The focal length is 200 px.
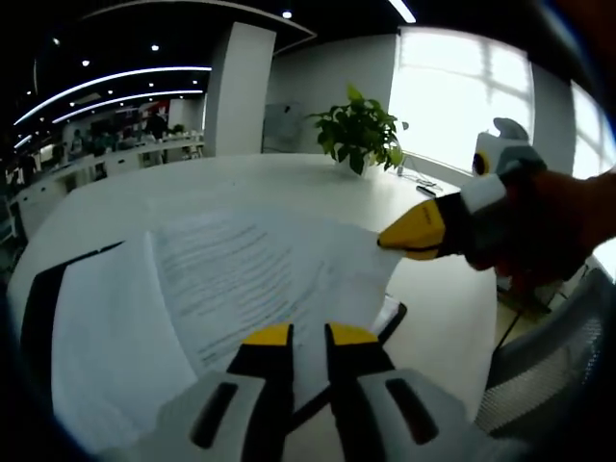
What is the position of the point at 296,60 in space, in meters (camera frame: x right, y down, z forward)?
(-0.241, -3.084, 2.699)

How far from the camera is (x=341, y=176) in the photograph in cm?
75.9

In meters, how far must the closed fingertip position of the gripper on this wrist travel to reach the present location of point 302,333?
0.039

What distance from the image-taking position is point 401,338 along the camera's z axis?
15.8cm

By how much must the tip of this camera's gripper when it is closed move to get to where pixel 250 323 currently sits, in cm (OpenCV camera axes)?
(-5.2, 1.8, 3.3)

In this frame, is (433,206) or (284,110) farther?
(284,110)

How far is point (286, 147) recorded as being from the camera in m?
3.306

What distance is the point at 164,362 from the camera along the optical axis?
96 millimetres

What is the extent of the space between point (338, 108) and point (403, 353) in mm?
769

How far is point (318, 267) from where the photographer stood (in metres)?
0.223

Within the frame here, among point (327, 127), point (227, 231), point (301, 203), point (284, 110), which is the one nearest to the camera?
point (227, 231)

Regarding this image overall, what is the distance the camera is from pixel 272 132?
3.254m

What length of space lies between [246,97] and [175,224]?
281.1 cm

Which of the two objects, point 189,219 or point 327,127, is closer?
point 189,219

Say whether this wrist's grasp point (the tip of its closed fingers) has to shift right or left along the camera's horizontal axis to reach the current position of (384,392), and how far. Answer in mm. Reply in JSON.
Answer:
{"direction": "right", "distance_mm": 20}

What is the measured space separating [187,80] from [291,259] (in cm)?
738.0

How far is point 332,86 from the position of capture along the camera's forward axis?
242.9cm

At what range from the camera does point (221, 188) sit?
47.3cm

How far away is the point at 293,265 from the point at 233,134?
278.6 cm

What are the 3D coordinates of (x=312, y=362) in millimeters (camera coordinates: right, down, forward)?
(1, 94, 123)

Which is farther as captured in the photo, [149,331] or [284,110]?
[284,110]

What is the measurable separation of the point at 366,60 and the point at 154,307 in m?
3.147

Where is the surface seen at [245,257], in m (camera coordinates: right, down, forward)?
(-0.075, 0.031, 0.228)

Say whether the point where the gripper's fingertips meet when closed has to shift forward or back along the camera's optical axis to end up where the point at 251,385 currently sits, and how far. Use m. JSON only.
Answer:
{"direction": "back", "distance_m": 0.063}

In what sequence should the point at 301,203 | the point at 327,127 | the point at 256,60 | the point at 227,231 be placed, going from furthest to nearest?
the point at 256,60, the point at 327,127, the point at 301,203, the point at 227,231

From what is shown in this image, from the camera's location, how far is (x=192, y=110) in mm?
4989
